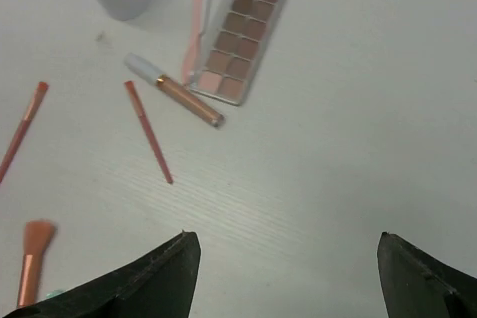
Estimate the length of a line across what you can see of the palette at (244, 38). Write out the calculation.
Actual size ≈ 5.5 cm
Edges: (211, 25), (265, 47)
Apparent size = √((265 - 211)² + (47 - 25)²) = 58 px
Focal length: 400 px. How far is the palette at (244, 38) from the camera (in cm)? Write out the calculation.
Distance from the camera = focal length × actual size / apparent size = 400 × 5.5 / 58 = 37.9 cm
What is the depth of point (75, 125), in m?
0.35
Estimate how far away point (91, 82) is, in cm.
35.6
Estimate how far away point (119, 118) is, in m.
0.35
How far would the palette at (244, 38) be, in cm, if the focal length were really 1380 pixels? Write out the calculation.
Distance from the camera = focal length × actual size / apparent size = 1380 × 5.5 / 58 = 130.9 cm
